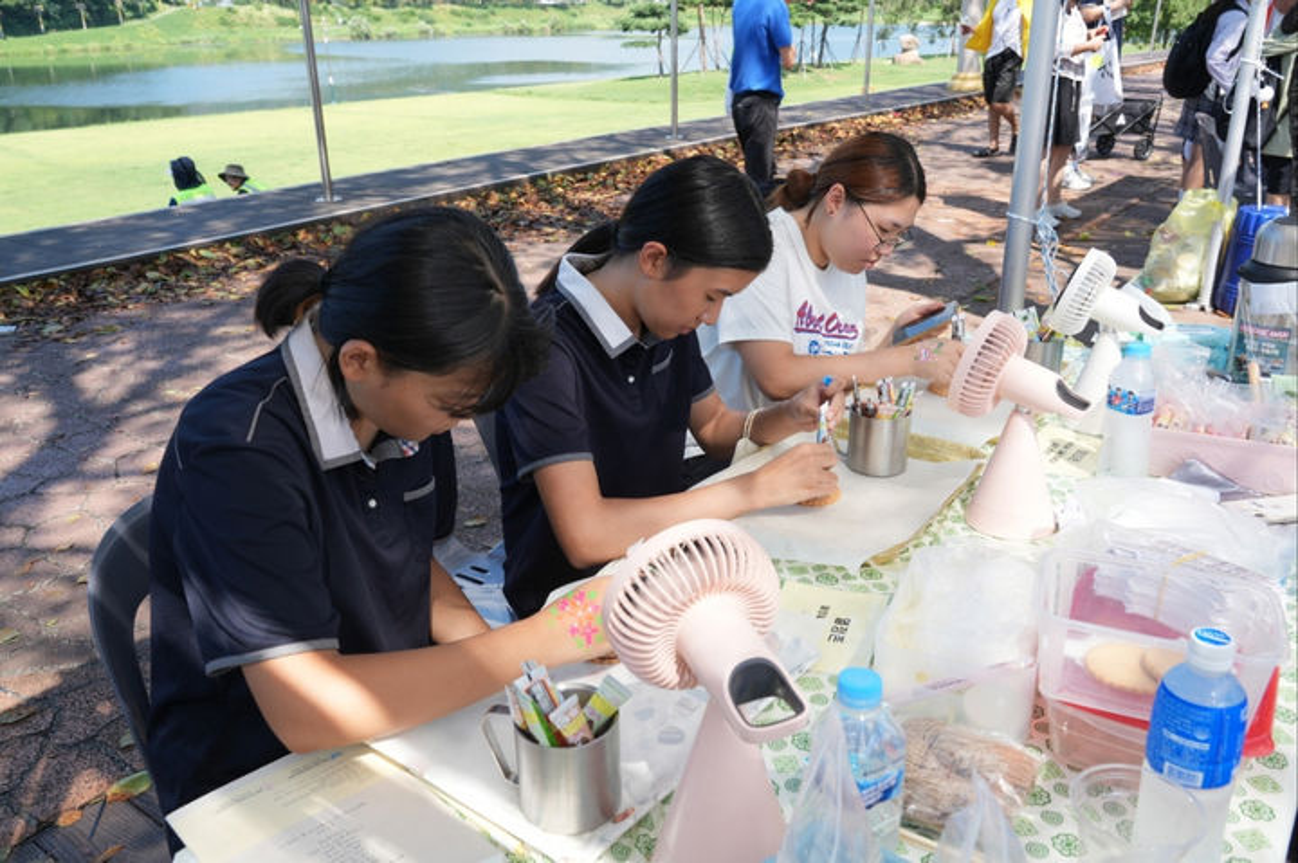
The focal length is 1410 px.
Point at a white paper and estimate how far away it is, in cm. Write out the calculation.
Pixel: (851, 514)
Opposite edges: (736, 521), (967, 478)
Size in pixels = sqrt((967 - 736)**2 + (521 - 478)**2) = 235 px
Actual size ~ 31.9 cm
Depth = focal length * actual size / size in pixels = 1410 * 31.9 / 235 = 191.4 cm
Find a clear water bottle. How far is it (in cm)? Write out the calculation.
Pixel: (873, 752)
Opposite edges: (857, 669), (893, 849)
Size in pixels = sqrt((893 - 857)**2 + (849 - 669)**2) = 184 px
Actual size ~ 15.9 cm
Depth = focal length * actual size / size in pixels = 1410 * 15.9 / 184 = 121.8 cm
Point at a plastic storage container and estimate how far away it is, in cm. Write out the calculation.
Pixel: (1149, 620)
Opposite edges: (1041, 627), (1282, 609)
Size in pixels = sqrt((1282 - 1041)**2 + (627 - 609)**2) = 242 px
Actual size ~ 25.2 cm
Depth = focal length * actual size / size in pixels = 1410 * 25.2 / 242 = 146.8 cm
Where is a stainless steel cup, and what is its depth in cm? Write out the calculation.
Pixel: (561, 773)
Opposite edges: (482, 719), (617, 811)
Size in pixels = sqrt((617 - 482)**2 + (811 - 719)**2) = 163 px
Actual size ~ 15.1 cm
Depth = focal length * actual size / size in pixels = 1410 * 15.1 / 163 = 130.6 cm
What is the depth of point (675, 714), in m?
1.475
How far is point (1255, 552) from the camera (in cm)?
165.2
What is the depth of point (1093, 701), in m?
1.376
